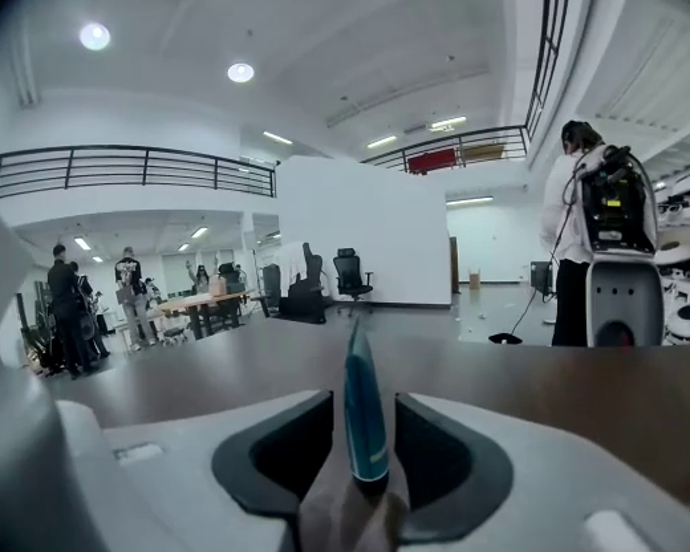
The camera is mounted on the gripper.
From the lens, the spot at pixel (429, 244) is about 3.01 m away.
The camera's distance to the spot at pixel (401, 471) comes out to 0.09 m.
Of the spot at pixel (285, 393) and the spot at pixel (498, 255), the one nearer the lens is the spot at pixel (285, 393).
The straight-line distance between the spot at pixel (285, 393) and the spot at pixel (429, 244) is 3.21 m.
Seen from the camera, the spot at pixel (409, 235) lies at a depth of 3.16 m.
